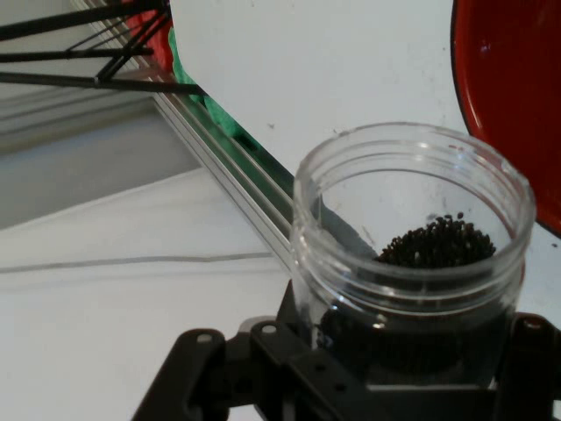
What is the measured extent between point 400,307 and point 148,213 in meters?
0.79

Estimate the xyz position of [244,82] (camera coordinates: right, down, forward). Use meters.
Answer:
(-0.041, -0.151, 0.618)

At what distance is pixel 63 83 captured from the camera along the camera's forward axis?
776mm

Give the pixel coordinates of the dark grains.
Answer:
(438, 245)

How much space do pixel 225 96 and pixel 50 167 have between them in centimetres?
44.7

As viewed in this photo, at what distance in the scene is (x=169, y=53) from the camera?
1057mm

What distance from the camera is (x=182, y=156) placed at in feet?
3.30

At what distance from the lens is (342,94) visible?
44.3cm

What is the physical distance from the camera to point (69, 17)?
2.756 feet

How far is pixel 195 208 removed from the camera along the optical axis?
887mm

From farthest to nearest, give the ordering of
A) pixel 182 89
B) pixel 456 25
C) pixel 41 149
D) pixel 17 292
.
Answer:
pixel 41 149 → pixel 182 89 → pixel 17 292 → pixel 456 25

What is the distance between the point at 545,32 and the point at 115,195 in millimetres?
794

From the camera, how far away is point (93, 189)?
92.9 cm

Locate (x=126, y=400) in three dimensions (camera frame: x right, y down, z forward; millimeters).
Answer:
(-178, 219, 619)

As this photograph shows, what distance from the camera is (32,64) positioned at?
3.769 ft

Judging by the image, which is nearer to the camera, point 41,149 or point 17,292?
point 17,292

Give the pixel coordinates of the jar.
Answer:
(412, 264)

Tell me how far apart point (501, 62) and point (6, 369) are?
0.66 meters

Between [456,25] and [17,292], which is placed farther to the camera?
[17,292]
